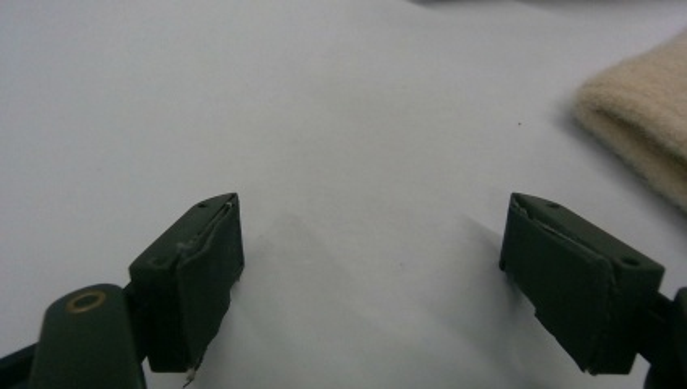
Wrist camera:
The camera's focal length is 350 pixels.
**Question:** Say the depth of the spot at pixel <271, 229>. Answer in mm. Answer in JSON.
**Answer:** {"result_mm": 109}

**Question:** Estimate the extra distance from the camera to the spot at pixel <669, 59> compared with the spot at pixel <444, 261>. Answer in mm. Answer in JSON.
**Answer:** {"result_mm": 33}

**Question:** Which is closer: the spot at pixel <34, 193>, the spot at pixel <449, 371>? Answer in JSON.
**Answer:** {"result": "spot at pixel <449, 371>"}

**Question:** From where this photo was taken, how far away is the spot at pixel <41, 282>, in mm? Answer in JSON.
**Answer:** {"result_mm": 101}

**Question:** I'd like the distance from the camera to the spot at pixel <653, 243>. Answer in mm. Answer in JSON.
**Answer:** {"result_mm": 106}

